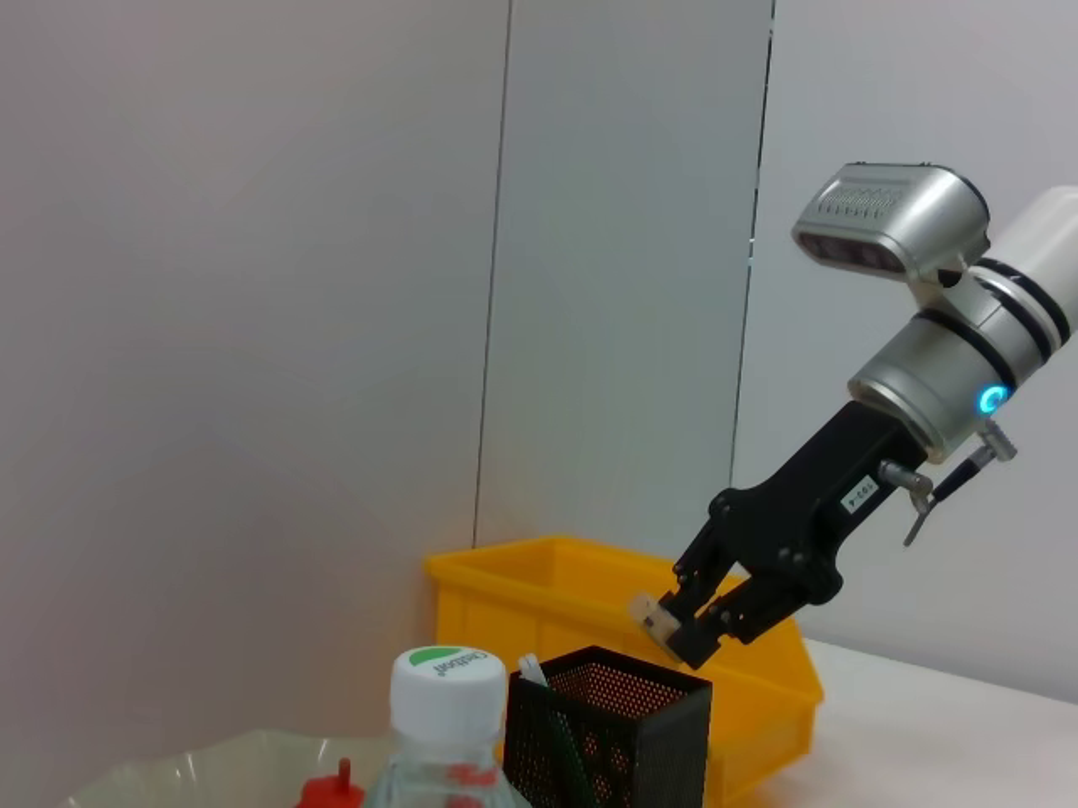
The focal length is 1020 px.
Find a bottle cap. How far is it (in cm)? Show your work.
Location: (447, 694)
Edges: (391, 696), (504, 696)
Span in pixels = 504 − 391 = 113 px
Real span ≈ 3.1 cm
Distance = focal length × real span ÷ span in pixels = 1020 × 3.1 ÷ 113 = 28.0 cm
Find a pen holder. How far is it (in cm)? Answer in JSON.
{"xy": [612, 736], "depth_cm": 44.5}
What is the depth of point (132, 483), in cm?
49.2
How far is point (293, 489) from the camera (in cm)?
57.2
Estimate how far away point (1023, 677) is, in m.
0.905
